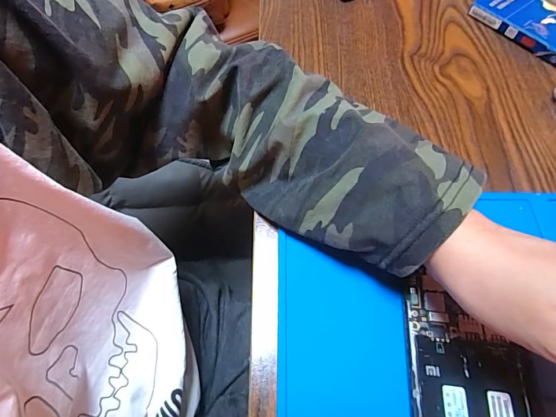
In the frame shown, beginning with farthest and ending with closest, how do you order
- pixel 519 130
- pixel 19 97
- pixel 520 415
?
1. pixel 519 130
2. pixel 520 415
3. pixel 19 97

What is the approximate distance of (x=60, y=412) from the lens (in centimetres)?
26.7

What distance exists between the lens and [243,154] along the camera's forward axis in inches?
10.27

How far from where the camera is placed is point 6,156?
7.05 inches

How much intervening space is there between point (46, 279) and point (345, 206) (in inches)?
8.78

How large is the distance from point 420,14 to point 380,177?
267 mm

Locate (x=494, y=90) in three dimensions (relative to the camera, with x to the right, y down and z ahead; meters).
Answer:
(0.194, -0.108, 0.327)

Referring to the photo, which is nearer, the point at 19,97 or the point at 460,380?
the point at 19,97

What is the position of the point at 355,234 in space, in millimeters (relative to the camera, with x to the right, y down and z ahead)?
(45, 14, 216)

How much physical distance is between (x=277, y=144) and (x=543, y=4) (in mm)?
333

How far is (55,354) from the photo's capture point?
277mm

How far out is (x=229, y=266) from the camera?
58.1cm

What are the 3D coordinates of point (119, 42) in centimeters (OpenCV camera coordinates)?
(-10.6, -11.0, 22.0)

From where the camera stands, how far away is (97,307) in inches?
12.37

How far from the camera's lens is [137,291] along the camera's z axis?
0.346 metres

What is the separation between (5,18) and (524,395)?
361 mm

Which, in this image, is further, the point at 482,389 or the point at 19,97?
the point at 482,389

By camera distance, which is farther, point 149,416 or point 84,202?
point 149,416

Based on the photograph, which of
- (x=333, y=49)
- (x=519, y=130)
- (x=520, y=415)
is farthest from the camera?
(x=333, y=49)

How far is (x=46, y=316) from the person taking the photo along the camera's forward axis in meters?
0.265

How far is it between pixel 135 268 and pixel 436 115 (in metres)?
0.308

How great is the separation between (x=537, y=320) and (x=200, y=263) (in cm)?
47.9

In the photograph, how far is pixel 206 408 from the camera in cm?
41.8
